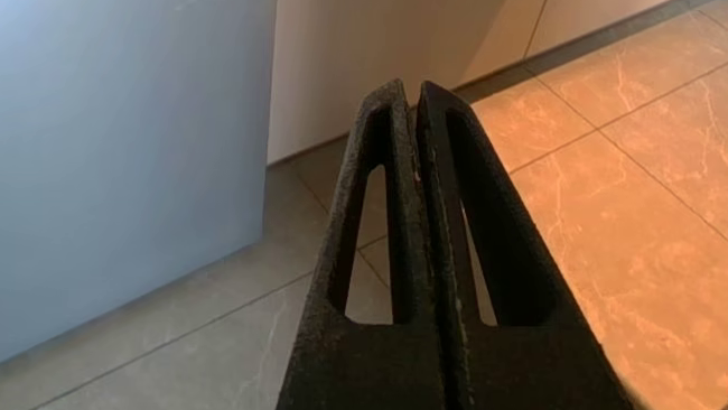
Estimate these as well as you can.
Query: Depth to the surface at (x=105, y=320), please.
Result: 1040 mm or so.
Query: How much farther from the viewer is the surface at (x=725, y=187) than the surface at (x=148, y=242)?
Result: Approximately 376 mm.
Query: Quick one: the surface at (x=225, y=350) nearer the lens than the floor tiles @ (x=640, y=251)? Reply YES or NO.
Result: YES
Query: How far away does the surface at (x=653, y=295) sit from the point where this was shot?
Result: 1185 mm from the camera.
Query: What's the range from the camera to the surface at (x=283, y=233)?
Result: I'd say 1161 mm.
